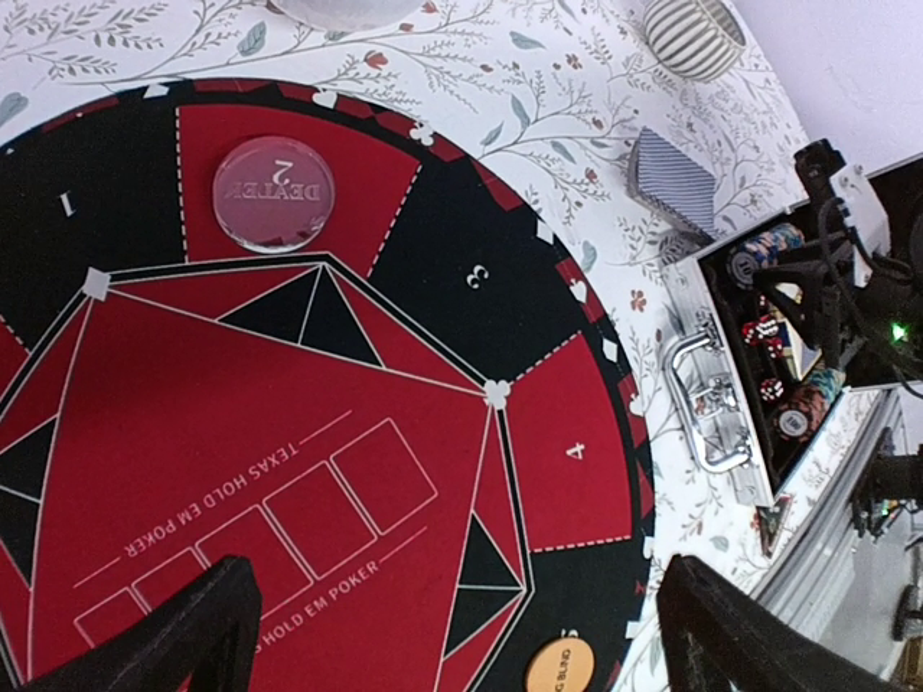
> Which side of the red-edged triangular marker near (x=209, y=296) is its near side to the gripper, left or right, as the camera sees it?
right
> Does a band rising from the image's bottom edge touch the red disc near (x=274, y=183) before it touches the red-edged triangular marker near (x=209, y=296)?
no
